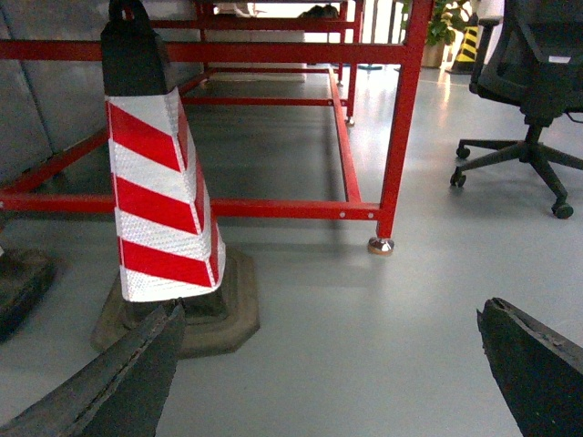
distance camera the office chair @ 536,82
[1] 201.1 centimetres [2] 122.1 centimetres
2
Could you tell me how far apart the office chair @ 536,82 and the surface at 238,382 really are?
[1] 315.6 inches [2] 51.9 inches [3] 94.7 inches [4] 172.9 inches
2
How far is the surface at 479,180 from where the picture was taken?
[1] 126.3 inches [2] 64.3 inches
2
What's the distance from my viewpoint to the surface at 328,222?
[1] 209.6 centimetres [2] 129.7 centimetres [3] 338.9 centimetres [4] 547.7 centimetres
2
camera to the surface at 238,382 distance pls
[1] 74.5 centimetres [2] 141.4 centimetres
1
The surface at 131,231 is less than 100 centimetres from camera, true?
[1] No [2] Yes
2
